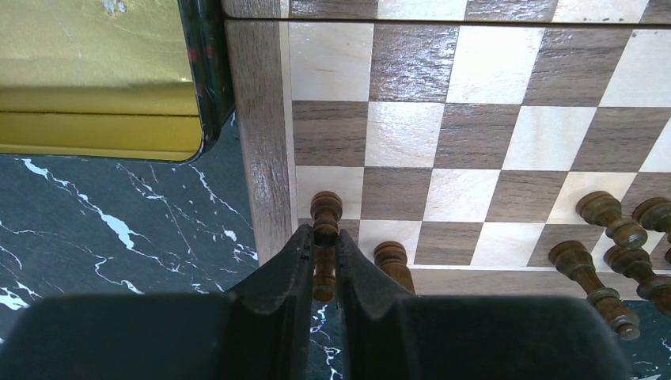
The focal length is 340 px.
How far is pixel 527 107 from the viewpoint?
5.36 inches

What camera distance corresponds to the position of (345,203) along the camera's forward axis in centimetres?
16.4

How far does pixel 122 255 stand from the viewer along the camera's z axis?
0.720 ft

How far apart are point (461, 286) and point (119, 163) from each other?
20.1 centimetres

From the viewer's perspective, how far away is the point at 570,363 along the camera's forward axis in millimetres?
30

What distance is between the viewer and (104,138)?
135 mm

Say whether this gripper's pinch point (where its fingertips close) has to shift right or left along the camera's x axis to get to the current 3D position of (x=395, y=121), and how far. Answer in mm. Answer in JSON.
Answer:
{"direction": "right", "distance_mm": 29}

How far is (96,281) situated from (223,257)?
9.6 cm

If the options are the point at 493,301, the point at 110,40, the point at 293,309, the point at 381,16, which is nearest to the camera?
the point at 493,301

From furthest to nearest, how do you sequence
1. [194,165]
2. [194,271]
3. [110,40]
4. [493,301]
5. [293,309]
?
[194,271] → [194,165] → [110,40] → [293,309] → [493,301]

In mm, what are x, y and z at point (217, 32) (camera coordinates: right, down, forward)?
(-39, -56, 117)

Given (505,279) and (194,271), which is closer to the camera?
(505,279)

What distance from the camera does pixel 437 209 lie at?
0.164 metres

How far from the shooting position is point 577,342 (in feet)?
0.101

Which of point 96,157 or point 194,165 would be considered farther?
point 194,165

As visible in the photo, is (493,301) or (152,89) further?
(152,89)

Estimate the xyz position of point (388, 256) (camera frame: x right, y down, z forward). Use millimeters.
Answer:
(30, 32, 170)

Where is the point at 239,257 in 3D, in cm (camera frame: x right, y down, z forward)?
(-5.7, 4.1, 21.8)

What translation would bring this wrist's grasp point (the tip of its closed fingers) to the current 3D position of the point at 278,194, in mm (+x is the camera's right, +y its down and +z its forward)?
(-22, -17, 12)

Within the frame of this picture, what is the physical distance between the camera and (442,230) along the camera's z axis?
172mm

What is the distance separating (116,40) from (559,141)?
19.4 cm

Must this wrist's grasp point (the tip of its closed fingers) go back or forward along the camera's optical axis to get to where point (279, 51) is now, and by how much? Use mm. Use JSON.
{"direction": "back", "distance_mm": 23}

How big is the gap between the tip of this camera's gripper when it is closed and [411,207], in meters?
0.046

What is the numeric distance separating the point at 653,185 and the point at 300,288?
17.3 cm

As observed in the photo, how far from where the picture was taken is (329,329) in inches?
10.10

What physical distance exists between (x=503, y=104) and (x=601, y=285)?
0.098 m

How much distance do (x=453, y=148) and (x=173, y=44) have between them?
0.420 ft
